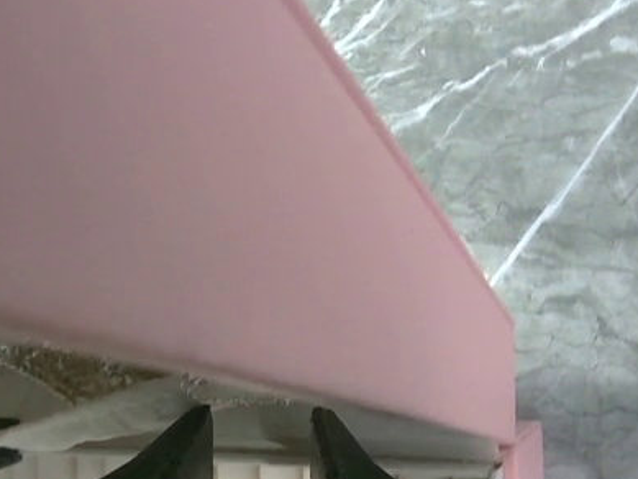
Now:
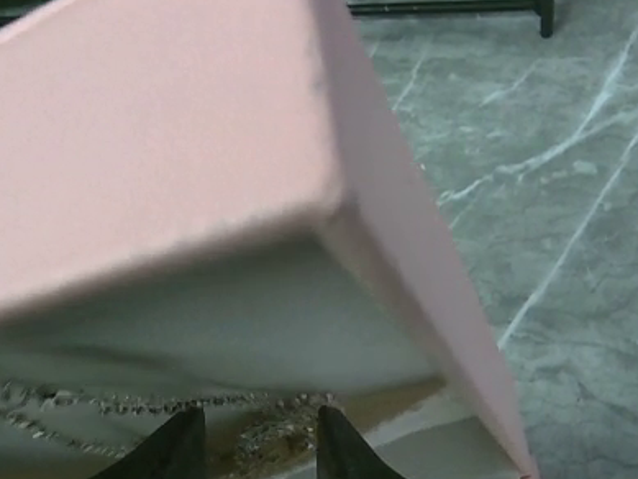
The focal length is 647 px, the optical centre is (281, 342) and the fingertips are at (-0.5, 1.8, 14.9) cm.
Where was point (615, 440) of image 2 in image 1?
out of view
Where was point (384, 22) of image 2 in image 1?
out of view
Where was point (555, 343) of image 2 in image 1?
[571, 268]
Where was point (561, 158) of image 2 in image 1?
[595, 34]
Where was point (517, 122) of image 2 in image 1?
out of view
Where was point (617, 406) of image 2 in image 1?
out of view
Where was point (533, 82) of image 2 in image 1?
out of view
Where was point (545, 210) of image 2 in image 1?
[570, 102]
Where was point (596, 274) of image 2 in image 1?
[629, 181]
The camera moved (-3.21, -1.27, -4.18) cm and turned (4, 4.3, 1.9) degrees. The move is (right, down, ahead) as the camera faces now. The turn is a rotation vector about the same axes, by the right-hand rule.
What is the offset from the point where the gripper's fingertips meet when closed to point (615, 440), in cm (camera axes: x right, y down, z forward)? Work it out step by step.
Match in image 1: out of view, so can't triangulate
Depth by eye ≈ 24.8 cm
Right of the camera ≈ 13.0 cm
Down from the camera ≈ 3.8 cm
From the fingertips = (right, down, depth) − fingertips = (13.0, 3.8, 24.8) − (-0.5, 1.8, 14.9) = (13.5, 2.0, 9.9) cm
Between the fingers? no
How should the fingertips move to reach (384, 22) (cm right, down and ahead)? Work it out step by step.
Match in image 1: out of view, so can't triangulate
Depth by eye ≈ 29.9 cm
Right of the camera = (x − centre x) × depth / focal length = (384 − 281) × 29.9 / 647 = 4.8 cm
Down from the camera = (y − centre y) × depth / focal length = (22 − 342) × 29.9 / 647 = -14.8 cm
From the fingertips = (right, down, depth) − fingertips = (4.8, -14.8, 29.9) − (-0.5, 1.8, 14.9) = (5.3, -16.6, 15.0) cm
Between the fingers? no
